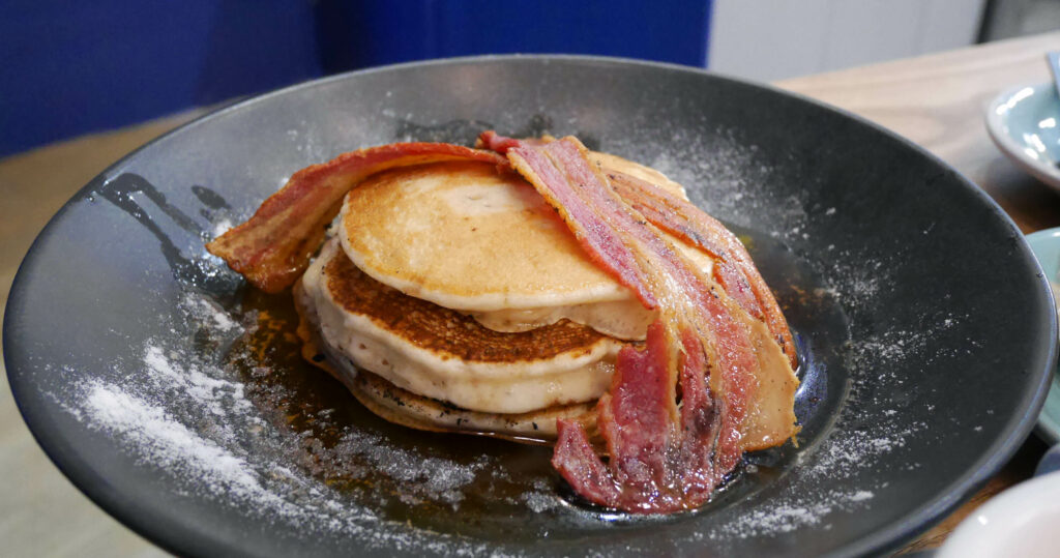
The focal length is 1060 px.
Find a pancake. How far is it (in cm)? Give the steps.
Location: (487, 250)
Opposite edges: (344, 205), (706, 271)
Span in the image = sqrt((706 - 344)^2 + (271 - 205)^2) = 368 px
Physical span: about 10.2 cm
Distance from the camera = focal length * physical span / span in the image = 1060 * 10.2 / 368 = 29.4 cm
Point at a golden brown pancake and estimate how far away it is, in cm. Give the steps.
Location: (451, 346)
Opposite edges: (296, 295), (605, 387)
Span in the image = sqrt((605 - 296)^2 + (387 - 295)^2) = 322 px
Physical span: about 8.7 cm
Distance from the camera = focal length * physical span / span in the image = 1060 * 8.7 / 322 = 28.6 cm
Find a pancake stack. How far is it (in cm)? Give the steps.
Location: (469, 302)
Opposite edges: (307, 272), (787, 371)
Span in the image = sqrt((787 - 307)^2 + (371 - 272)^2) = 490 px
Physical span: about 13.4 cm
Distance from the camera = focal length * physical span / span in the image = 1060 * 13.4 / 490 = 29.0 cm
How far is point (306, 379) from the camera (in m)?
0.302
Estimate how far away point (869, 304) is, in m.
0.319
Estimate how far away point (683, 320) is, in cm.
27.4
